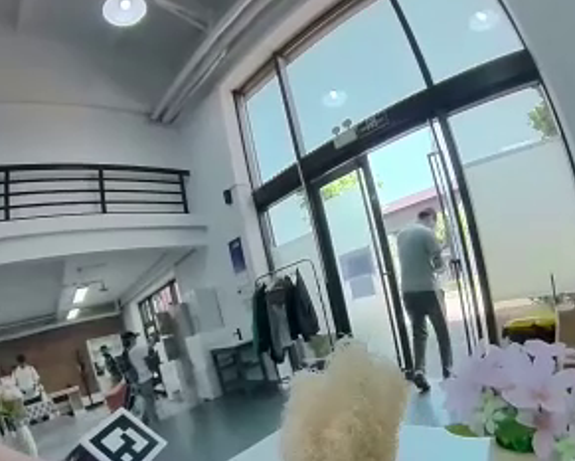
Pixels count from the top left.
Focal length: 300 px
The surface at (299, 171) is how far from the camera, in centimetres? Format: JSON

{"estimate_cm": 370.1}

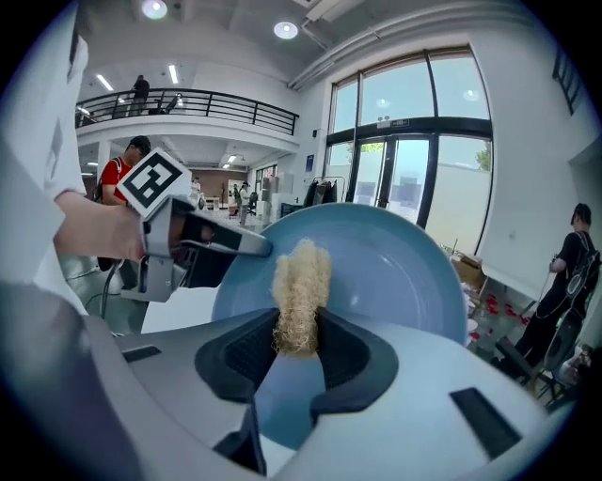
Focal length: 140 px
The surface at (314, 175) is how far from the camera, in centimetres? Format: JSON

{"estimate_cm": 346.5}

